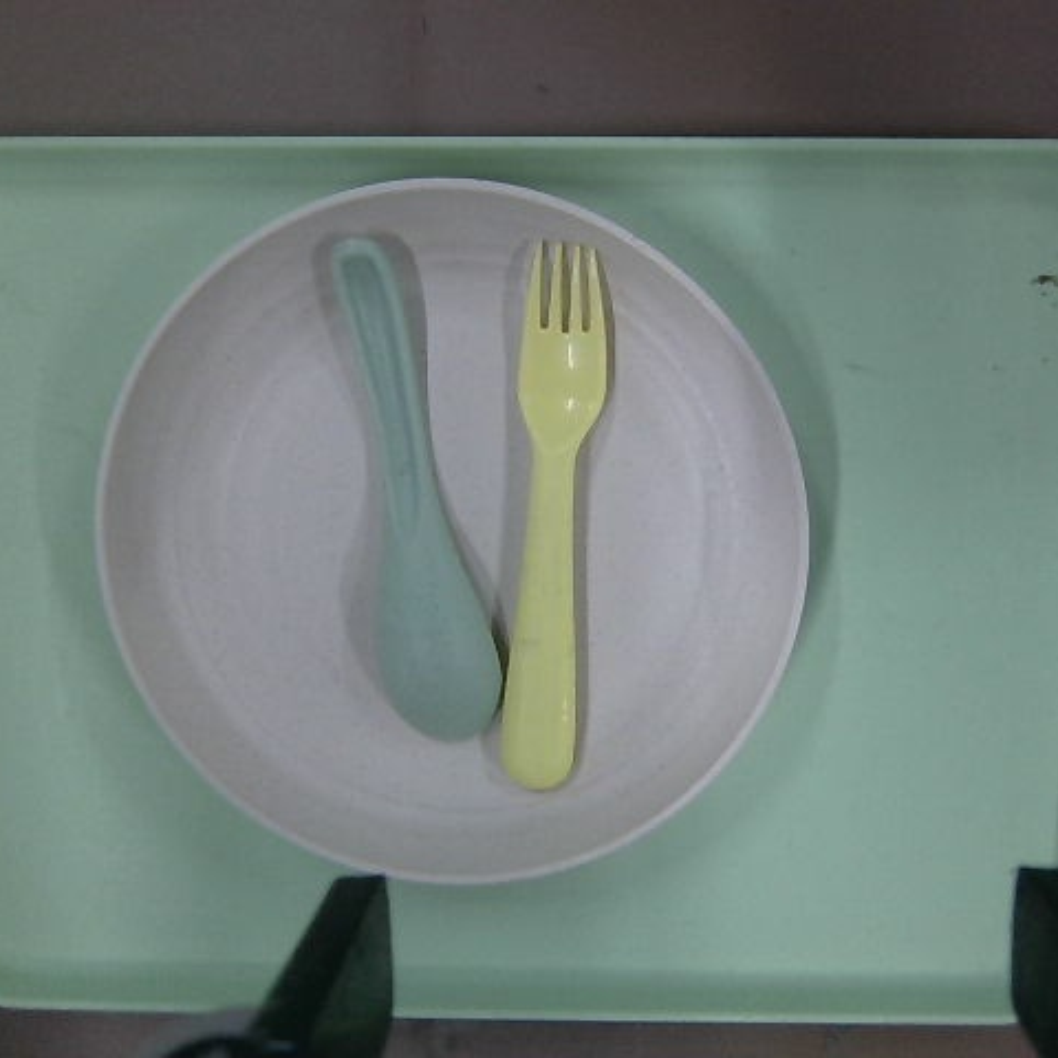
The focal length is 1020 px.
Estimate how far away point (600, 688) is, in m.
0.310
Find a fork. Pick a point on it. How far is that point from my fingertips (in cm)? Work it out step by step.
Where the fingertips would meet: pixel (695, 901), depth ≈ 16.0 cm
Fork: pixel (563, 353), depth ≈ 28.7 cm
Ahead = object depth - fingertip depth = 28.7 - 16.0 = 12.7 cm
Right of the fingertips ≈ -2.8 cm
Down from the fingertips ≈ -10.8 cm
Total distance = sqrt(ahead^2 + right^2 + down^2) = sqrt(12.7^2 + (-2.8)^2 + (-10.8)^2) = 16.9 cm
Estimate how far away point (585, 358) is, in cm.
28.7
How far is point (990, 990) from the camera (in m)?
0.323
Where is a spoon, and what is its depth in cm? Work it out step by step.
Position in the image: (441, 671)
Opposite edges: (338, 242), (457, 740)
Size in pixels = sqrt((457 - 338)^2 + (740 - 242)^2) = 512 px
Actual size ≈ 14.8 cm
Depth = focal length * actual size / size in pixels = 1020 * 14.8 / 512 = 29.5 cm
